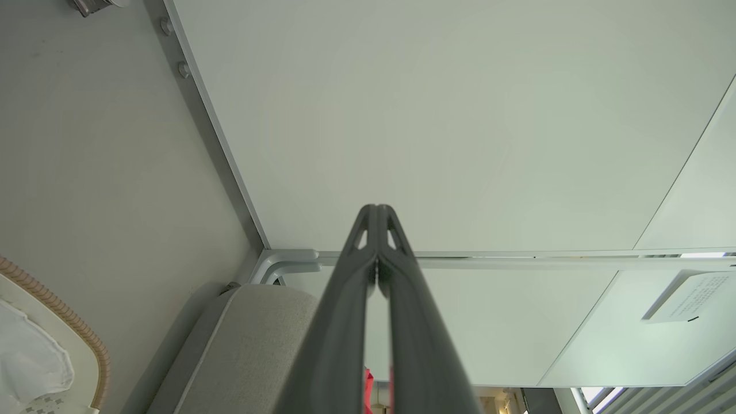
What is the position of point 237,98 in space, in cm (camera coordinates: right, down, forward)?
(-31.9, -29.4, 67.9)

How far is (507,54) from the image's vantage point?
1.825 ft

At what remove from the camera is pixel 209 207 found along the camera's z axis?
2.601ft

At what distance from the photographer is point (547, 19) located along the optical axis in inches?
20.16

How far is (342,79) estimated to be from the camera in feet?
2.089

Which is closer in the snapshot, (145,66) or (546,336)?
(145,66)

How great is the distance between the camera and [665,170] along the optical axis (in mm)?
636

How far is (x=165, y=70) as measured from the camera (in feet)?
2.171

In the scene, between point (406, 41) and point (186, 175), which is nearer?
point (406, 41)

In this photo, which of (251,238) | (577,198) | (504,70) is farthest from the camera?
(251,238)

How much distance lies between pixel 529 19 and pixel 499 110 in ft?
0.566

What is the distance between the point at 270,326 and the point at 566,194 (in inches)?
32.40

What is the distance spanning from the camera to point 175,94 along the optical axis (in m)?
0.691

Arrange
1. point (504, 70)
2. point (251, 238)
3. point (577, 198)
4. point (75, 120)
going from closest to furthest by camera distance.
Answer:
point (75, 120), point (504, 70), point (577, 198), point (251, 238)

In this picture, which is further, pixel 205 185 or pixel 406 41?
pixel 205 185

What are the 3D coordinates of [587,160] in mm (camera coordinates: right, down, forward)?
(524, -137, 650)

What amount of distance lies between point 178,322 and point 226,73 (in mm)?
602

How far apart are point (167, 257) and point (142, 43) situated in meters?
0.485

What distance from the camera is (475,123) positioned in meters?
0.641

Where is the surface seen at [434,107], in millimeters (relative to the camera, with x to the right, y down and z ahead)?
(151, -252, 636)

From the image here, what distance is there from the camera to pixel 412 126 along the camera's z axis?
66.9cm

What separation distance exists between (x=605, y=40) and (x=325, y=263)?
896mm

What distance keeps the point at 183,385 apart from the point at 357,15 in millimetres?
892
